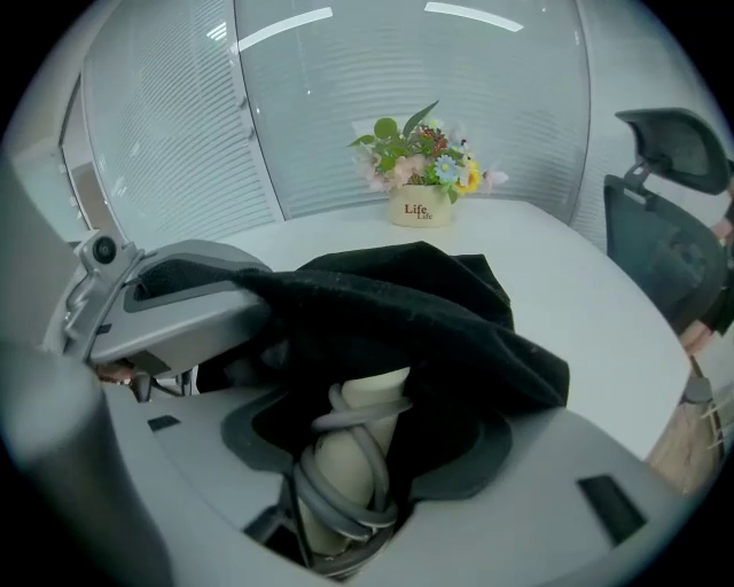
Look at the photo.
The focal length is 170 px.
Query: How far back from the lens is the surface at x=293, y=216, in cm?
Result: 49.2
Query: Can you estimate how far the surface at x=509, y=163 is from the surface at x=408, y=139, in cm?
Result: 40.9
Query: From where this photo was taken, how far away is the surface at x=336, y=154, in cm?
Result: 38.5
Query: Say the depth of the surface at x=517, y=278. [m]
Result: 0.180
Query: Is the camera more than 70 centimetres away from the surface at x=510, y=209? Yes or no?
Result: no
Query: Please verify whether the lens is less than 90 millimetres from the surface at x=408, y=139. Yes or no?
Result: no
